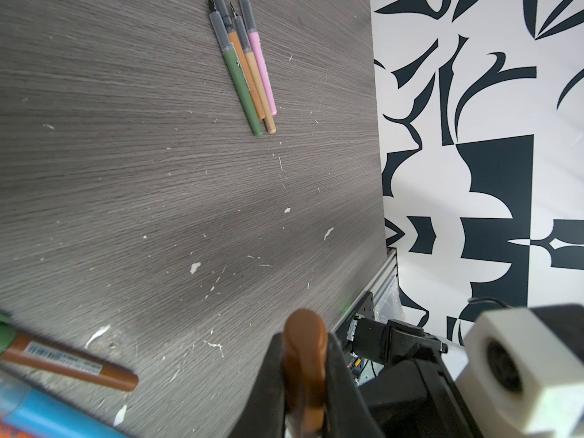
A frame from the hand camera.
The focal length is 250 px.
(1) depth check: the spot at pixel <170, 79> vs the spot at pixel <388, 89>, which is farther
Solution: the spot at pixel <388, 89>
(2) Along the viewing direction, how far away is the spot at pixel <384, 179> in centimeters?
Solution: 66.6 cm
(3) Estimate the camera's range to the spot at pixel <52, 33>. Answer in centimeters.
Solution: 14.8 cm
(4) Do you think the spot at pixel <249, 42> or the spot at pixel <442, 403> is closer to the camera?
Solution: the spot at pixel <442, 403>
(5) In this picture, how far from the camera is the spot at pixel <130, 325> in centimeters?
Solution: 18.7 cm
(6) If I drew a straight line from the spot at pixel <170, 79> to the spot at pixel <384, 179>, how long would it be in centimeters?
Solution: 58.6 cm
